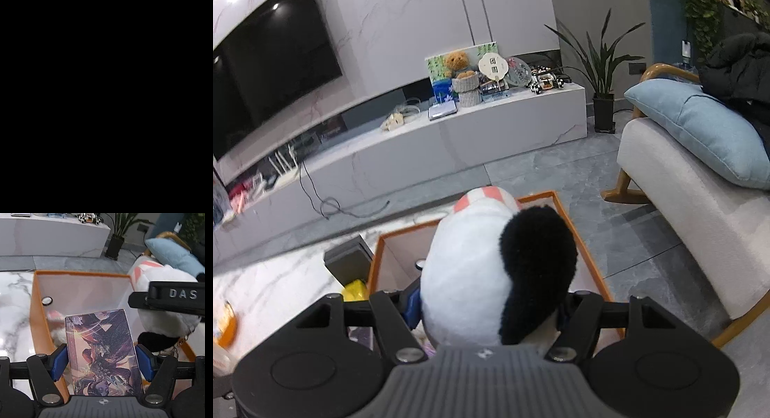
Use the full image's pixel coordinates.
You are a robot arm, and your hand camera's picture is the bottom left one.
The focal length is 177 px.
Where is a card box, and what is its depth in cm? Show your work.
Position in the image: (103, 355)
Edge pixels: (69, 360), (134, 350)
Apparent size = sqrt((134 - 69)^2 + (360 - 350)^2) = 66 px
Physical size ≈ 5.0 cm
Depth = focal length * physical size / apparent size = 177 * 5.0 / 66 = 13.4 cm
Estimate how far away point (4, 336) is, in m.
0.283
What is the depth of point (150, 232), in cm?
194.1
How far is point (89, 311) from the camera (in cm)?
39.4
